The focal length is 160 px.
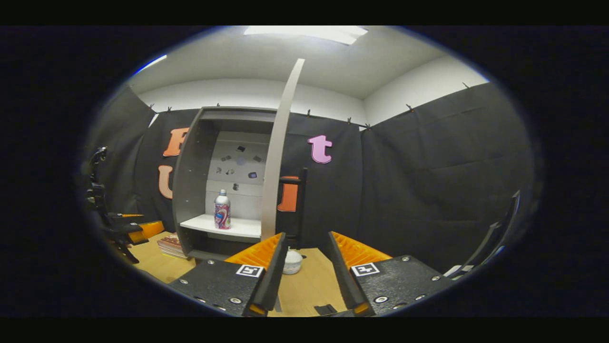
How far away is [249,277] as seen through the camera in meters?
0.057

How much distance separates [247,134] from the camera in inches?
26.05

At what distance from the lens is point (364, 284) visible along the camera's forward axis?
5.0 centimetres

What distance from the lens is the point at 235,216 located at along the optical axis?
1.960 feet

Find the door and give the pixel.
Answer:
(278, 157)

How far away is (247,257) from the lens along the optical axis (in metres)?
0.085

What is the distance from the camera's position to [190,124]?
0.754 metres

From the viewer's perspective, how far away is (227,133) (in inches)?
24.91

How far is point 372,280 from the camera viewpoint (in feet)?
0.168

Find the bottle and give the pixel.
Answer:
[221, 209]
